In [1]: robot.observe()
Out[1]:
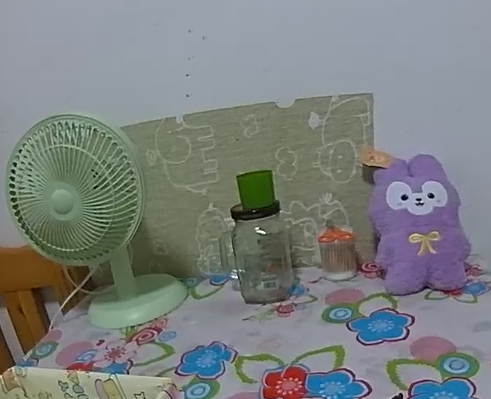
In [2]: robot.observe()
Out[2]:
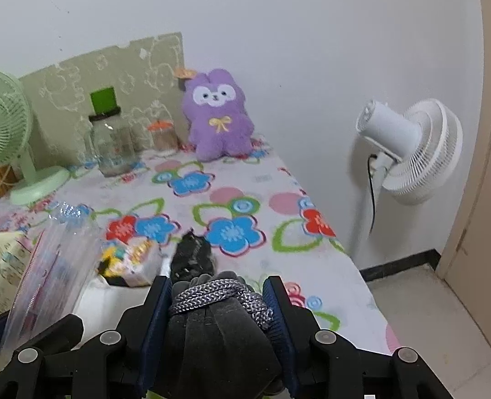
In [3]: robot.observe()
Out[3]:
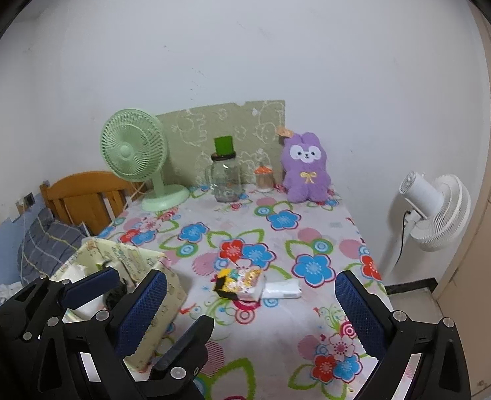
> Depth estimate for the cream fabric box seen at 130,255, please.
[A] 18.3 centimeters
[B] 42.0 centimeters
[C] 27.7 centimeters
C
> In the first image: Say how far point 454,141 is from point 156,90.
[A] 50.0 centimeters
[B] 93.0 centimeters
A
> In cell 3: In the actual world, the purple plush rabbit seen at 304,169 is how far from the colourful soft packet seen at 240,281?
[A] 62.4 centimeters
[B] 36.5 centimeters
B
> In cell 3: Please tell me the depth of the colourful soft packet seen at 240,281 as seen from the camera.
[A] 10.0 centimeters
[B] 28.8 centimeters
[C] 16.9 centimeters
B
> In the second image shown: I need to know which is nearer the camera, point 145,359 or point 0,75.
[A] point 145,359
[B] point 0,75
A
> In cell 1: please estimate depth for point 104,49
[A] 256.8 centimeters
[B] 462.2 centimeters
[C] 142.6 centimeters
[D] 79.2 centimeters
D
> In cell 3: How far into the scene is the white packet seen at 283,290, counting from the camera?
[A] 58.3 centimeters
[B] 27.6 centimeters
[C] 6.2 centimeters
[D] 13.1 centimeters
B
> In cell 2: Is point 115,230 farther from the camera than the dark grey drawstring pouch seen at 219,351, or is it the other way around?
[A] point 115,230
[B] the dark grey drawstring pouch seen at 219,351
A
